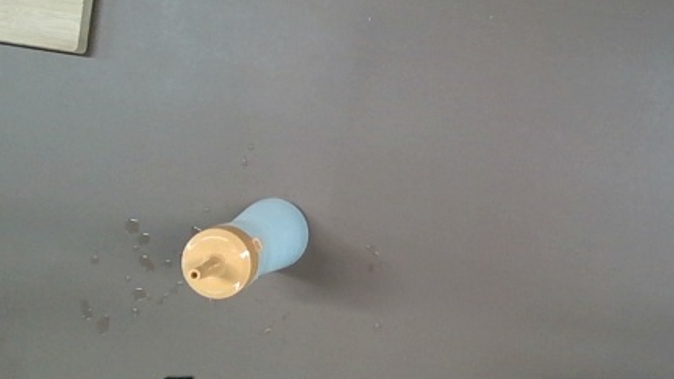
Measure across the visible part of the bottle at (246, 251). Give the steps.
True size ≈ 4.5 cm
Edge pixels: (231, 222), (259, 275)
Size in pixels = √((259 - 231)² + (275 - 222)²) = 60 px
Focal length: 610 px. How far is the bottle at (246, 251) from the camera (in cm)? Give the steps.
Depth = focal length · true size / size in pixels = 610 · 4.5 / 60 = 45.8 cm
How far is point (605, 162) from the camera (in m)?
0.59
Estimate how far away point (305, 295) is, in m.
0.61
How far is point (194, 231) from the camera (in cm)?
61.2
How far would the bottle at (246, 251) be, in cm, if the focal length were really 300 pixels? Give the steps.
Depth = focal length · true size / size in pixels = 300 · 4.5 / 60 = 22.5 cm
